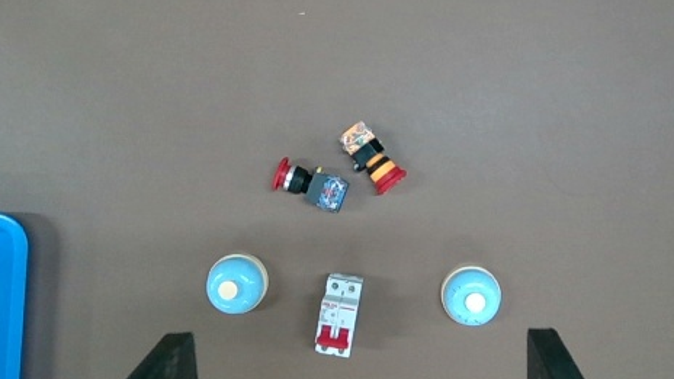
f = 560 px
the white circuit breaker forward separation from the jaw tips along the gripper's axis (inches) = 15.6
